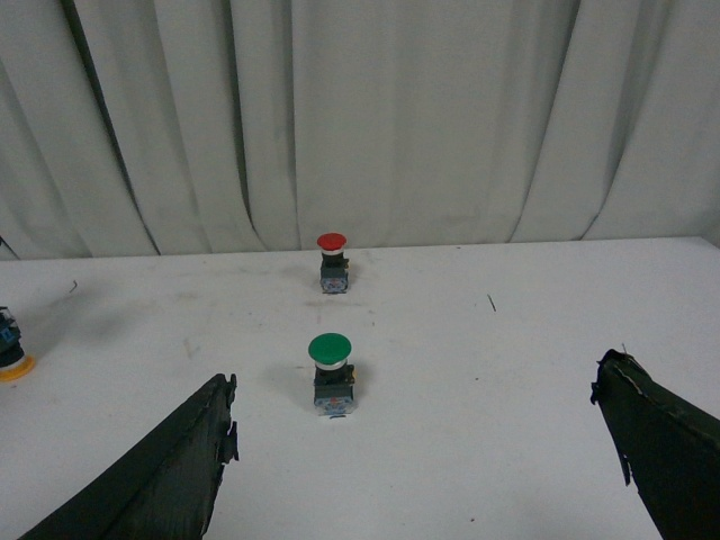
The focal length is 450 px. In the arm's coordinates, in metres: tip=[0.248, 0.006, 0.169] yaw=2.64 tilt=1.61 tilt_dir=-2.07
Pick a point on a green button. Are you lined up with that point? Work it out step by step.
Green button: pixel (329, 349)
Where the gripper would land, going straight down: below the picture
Error right in the picture ~ -0.043 m
Error up in the picture ~ 0.241 m
Picture right, in the arm's axes = (cos(yaw), sin(yaw)) = (cos(2.64), sin(2.64)) = (-0.877, 0.481)
Picture up, in the arm's axes = (-sin(yaw), cos(yaw)) = (-0.481, -0.877)
Move = error right * picture right + error up * picture up = -0.043 * (-0.877, 0.481) + 0.241 * (-0.481, -0.877) = (-0.078, -0.232) m
New position = tip + move = (0.248, 0.006) + (-0.078, -0.232) = (0.170, -0.226) m
Distance to move = sqrt((-0.078)**2 + (-0.232)**2) = 0.245 m
Lined up (within 0.02 m)? 0.245 >= 0.02, so no
